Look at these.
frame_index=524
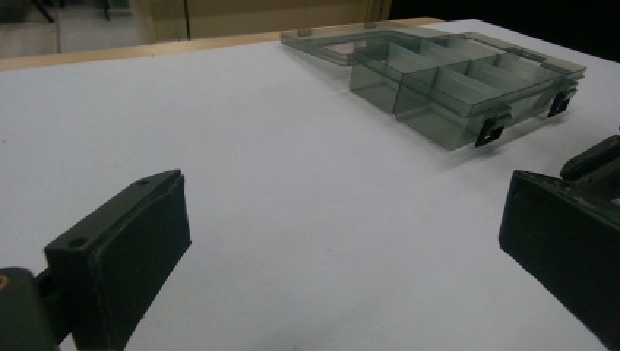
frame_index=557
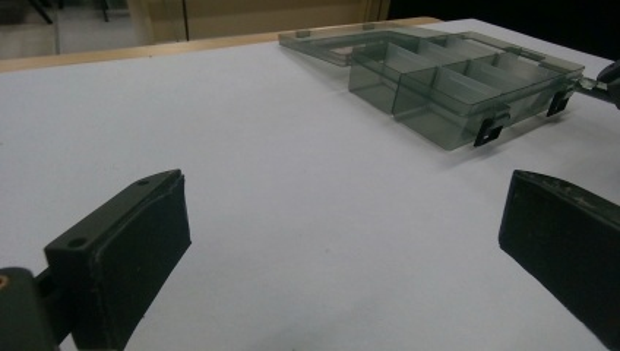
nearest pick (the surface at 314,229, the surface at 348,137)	surface at 314,229
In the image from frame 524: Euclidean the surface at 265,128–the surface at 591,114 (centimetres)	33.6
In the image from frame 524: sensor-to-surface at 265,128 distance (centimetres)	25.8
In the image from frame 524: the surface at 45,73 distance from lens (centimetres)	29.8
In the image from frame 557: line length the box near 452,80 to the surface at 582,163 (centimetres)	12.2
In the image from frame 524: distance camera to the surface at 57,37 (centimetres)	224.9
